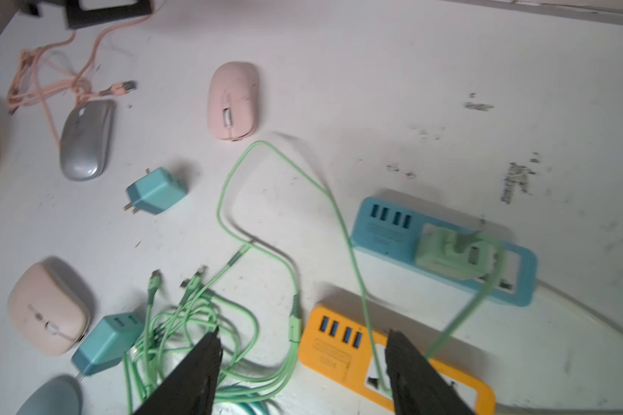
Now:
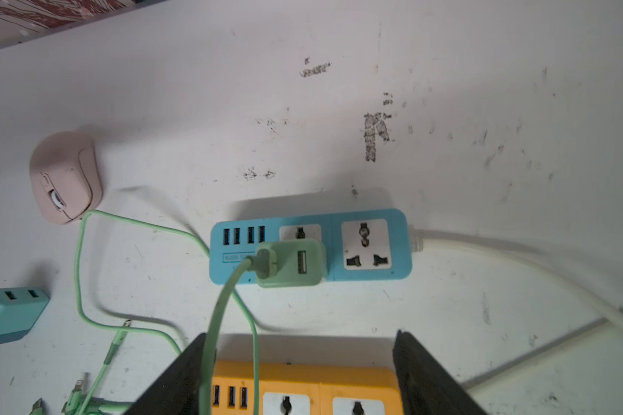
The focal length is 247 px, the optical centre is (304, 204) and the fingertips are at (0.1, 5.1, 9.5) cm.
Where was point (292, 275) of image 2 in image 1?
[462, 261]
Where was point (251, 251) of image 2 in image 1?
[394, 230]
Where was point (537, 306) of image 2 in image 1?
[615, 378]
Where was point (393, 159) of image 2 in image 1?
[526, 209]
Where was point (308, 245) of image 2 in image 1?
[483, 246]
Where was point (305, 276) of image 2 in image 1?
[473, 266]
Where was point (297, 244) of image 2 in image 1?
[472, 243]
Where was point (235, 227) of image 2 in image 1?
[384, 206]
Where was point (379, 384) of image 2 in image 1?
[476, 378]
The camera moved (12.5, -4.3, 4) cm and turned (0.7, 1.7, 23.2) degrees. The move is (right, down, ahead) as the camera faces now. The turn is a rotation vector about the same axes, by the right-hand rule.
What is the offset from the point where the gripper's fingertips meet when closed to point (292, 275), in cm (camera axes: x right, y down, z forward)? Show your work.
Same point in image 1: (462, 261)
Lens distortion: small
Corrected for the turn = (462, 261) rotated by (-0.7, -1.7, -23.2) degrees = (462, 199)
Parallax in x = 462 − 292 = 170 px
Pixels from centre = 462 − 304 = 158 px
Depth = (focal length × move right − pixels from centre × move ahead) ÷ parallax = (247 × 12.5 − 158 × 4) ÷ 170 = (3087.5 − 632) ÷ 170 = 2455.5 ÷ 170 = 14.4 cm
Right of the camera ≈ -0.7 cm
Down from the camera ≈ 3.9 cm
Offset = (right, down, depth) − fingertips = (-0.7, 3.9, 14.4) − (0.1, 5.1, 9.5) = (-0.8, -1.2, 4.9) cm
If I closed now, would that point be between the fingertips? no
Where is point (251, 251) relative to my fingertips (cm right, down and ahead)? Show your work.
Same point in image 1: (394, 230)
Lens distortion: small
Corrected for the turn = (394, 230) rotated by (-0.7, -1.7, -23.2) degrees = (390, 197)
Parallax in x = 390 − 251 = 139 px
Pixels from centre = 390 − 304 = 86 px
Depth = (focal length × move right − pixels from centre × move ahead) ÷ parallax = (247 × 12.5 − 86 × 4) ÷ 139 = (3087.5 − 344) ÷ 139 = 2743.5 ÷ 139 = 19.7 cm
Right of the camera ≈ -4.2 cm
Down from the camera ≈ 3.5 cm
Offset = (right, down, depth) − fingertips = (-4.2, 3.5, 19.7) − (0.1, 5.1, 9.5) = (-4.3, -1.6, 10.2) cm
If I closed now, would that point be between the fingertips? no
